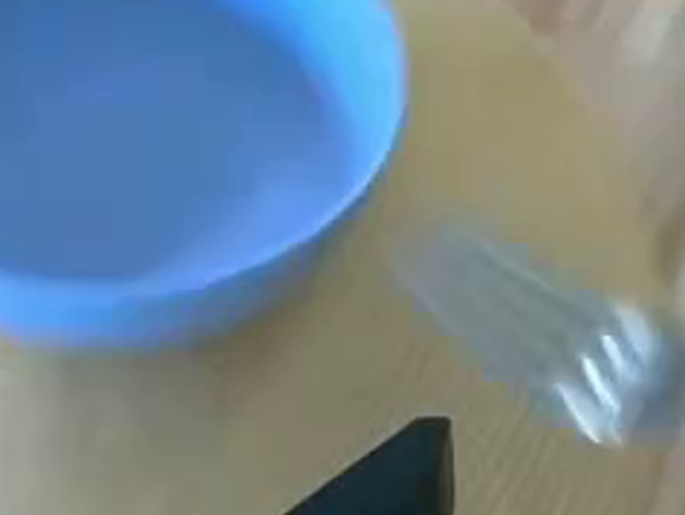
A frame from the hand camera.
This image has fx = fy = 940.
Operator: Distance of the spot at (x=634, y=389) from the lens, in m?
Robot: 0.307
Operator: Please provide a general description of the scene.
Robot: A blue round bowl rests on a light brown, wood-like surface at the upper left, and a blurred, shiny silver fork-like object is at the right. A dark, pointed part, likely belonging to the gripper, extends into view from the bottom edge. The image as a whole is rather blurred.
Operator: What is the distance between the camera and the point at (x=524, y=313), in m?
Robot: 0.319
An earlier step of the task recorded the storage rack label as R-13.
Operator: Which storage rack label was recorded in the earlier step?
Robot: The recorded storage rack label was R-13.
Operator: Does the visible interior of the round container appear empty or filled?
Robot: Empty
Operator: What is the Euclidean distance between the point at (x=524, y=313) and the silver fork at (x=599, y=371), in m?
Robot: 0.033
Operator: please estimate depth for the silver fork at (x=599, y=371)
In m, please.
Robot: 0.309
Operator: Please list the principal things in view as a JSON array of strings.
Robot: ["blue bowl", "silver fork-like object", "light brown surface", "dark pointed gripper part"]
